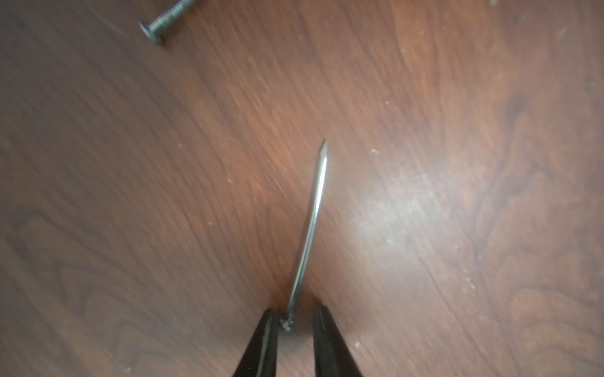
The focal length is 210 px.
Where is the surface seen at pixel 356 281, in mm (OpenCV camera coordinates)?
(26, 38, 95)

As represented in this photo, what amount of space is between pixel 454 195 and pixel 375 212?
32mm

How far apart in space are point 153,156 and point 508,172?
0.459 feet

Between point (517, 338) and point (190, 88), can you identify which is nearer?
point (190, 88)

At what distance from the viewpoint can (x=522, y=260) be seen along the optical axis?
0.304 feet

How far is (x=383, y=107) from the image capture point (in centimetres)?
7.8

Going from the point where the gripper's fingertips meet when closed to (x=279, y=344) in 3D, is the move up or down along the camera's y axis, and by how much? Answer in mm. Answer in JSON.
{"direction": "down", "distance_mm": 19}

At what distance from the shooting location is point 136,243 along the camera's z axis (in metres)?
0.091

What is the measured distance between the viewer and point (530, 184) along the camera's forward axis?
85 millimetres

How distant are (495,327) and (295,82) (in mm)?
139

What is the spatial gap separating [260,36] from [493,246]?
12.3 cm

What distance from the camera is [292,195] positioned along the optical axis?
0.086m

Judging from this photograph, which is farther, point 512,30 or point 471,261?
point 471,261

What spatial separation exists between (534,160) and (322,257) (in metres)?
0.091

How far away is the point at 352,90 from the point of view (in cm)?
7.7

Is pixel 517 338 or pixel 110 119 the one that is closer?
pixel 110 119

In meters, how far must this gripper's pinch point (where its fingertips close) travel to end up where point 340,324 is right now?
0.022

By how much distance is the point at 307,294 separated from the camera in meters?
0.096

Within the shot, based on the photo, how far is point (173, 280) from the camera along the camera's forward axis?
0.095m

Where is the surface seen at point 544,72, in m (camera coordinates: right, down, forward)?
(0.088, -0.040, 0.075)

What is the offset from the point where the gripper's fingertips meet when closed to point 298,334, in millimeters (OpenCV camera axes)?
(0, 14, 6)

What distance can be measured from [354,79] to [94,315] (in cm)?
15.0

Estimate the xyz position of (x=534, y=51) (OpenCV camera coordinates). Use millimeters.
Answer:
(83, -46, 74)

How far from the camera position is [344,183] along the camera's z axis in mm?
85

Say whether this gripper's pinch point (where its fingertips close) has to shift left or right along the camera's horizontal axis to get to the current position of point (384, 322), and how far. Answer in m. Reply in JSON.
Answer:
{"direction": "right", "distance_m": 0.041}
